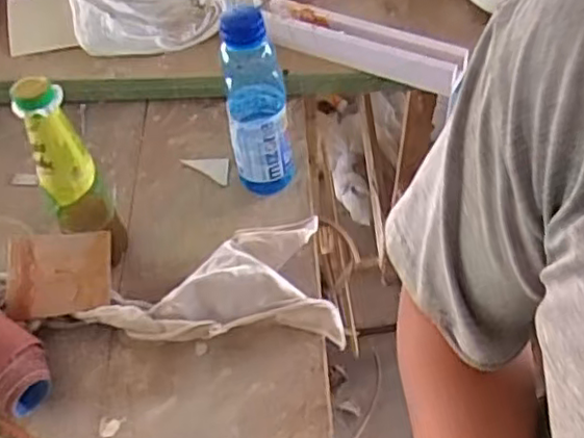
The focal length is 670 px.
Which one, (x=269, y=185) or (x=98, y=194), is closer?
(x=98, y=194)

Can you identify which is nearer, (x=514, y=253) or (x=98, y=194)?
(x=514, y=253)

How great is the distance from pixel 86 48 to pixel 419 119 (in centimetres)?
61.6

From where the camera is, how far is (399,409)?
1416 millimetres

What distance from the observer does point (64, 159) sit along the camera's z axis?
1.929 feet

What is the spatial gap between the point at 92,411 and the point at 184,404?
0.260ft

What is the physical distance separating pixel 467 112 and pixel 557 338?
0.337 ft

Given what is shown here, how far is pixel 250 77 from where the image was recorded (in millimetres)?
659

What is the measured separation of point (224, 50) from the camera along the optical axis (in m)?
0.631

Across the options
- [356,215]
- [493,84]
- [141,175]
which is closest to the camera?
[493,84]

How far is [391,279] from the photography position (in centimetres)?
159.1

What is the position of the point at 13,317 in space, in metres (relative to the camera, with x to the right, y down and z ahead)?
(-0.253, 0.090, 0.647)

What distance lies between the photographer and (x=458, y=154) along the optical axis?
11.85 inches

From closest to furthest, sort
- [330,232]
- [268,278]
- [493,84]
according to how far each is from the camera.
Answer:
[493,84] < [268,278] < [330,232]

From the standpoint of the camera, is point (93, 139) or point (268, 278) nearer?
point (268, 278)

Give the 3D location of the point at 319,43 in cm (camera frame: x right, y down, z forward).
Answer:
(3.5, -22.4, 84.9)

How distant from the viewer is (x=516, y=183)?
256 millimetres

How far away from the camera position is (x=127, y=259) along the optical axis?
0.696 m

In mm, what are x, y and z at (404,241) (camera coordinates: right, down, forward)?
(67, 14, 394)

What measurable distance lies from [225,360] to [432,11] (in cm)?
58.5

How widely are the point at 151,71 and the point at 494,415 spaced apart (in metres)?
0.634

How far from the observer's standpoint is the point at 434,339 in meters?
0.393

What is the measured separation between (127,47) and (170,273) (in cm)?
33.3
